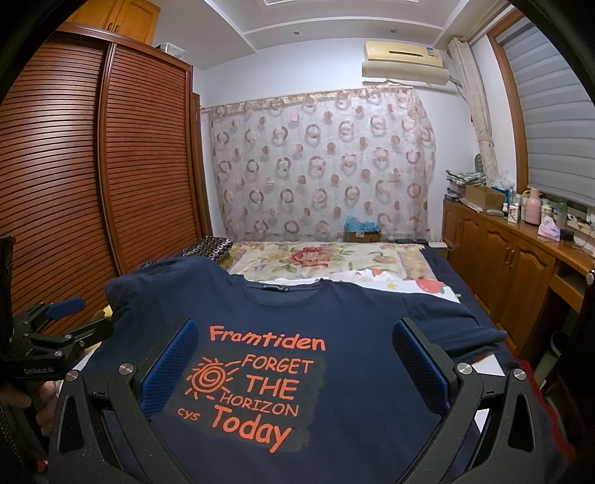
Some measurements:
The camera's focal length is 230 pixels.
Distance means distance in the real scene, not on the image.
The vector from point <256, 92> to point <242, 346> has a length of 8 ft.
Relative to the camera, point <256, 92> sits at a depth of 6 ft.
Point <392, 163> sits 6 ft from the camera.
